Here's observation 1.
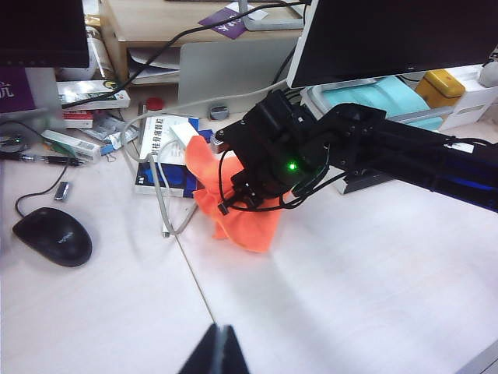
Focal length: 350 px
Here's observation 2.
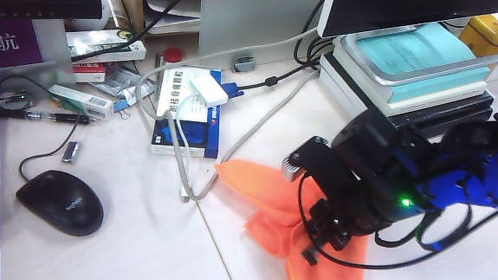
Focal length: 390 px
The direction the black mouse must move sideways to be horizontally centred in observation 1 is right.
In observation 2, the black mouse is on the left.
